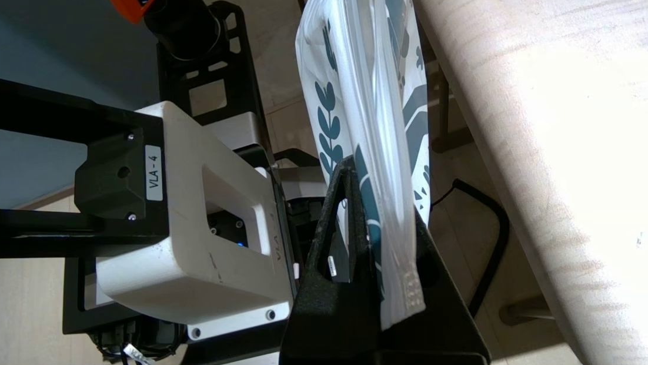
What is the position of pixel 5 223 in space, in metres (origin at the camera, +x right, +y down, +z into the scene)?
(-0.158, 0.020, 0.188)

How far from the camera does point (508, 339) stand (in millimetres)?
865

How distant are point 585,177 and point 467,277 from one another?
769mm

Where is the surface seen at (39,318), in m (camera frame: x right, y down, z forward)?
(-0.985, 0.471, 1.313)

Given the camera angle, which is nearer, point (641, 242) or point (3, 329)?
point (641, 242)

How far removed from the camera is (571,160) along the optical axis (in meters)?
0.24

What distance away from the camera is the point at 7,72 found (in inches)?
35.26

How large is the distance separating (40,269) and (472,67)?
1.64 metres

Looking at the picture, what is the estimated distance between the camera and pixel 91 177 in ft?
0.83

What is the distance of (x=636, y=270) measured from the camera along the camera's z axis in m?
0.21

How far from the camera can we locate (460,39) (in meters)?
0.30

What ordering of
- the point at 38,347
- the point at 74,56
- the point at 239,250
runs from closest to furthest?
the point at 239,250
the point at 74,56
the point at 38,347

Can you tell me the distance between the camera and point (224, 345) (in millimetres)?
455

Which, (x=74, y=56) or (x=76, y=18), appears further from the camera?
(x=74, y=56)

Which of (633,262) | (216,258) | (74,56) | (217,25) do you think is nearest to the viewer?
(633,262)

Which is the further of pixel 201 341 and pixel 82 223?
pixel 201 341

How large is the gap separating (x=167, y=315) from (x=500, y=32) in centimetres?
38.7

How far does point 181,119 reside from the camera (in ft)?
1.01

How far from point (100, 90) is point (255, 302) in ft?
2.96

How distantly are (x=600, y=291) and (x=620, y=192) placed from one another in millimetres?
61

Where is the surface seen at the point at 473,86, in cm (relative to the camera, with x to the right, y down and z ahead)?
(11.6, -7.5, 28.9)

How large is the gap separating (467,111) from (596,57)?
0.302 ft

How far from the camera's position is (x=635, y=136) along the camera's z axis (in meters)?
0.23
